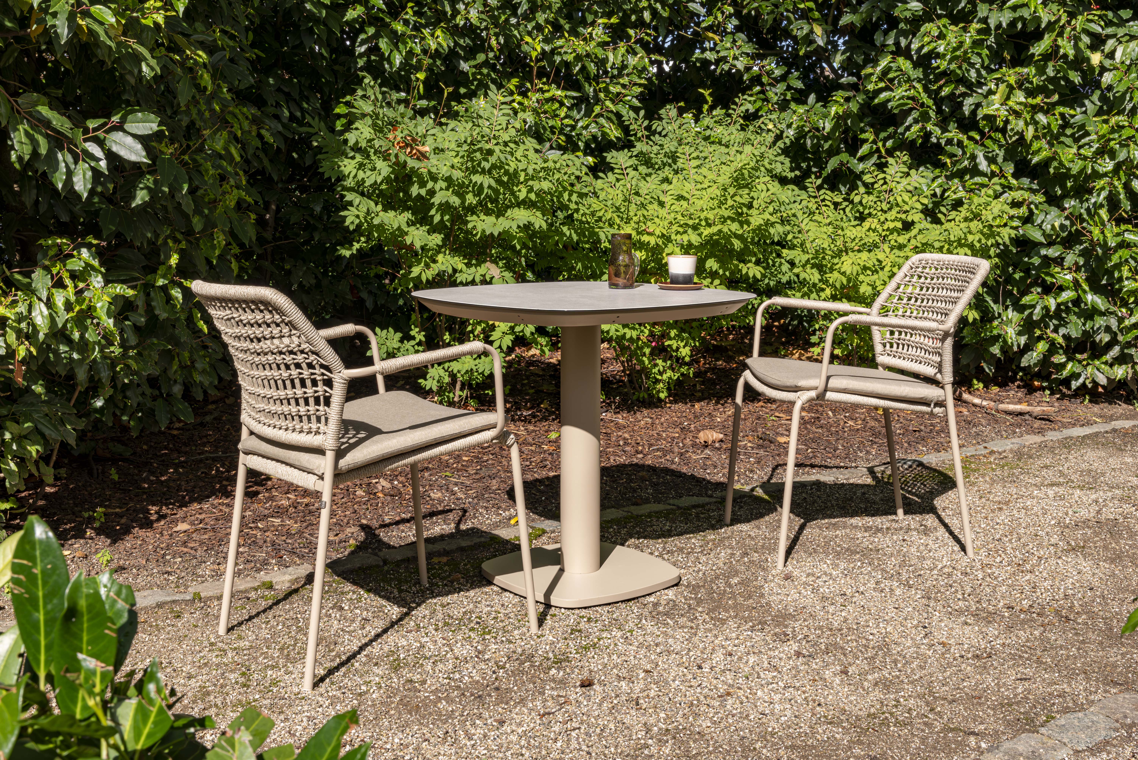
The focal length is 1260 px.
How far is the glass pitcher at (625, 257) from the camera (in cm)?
348.2
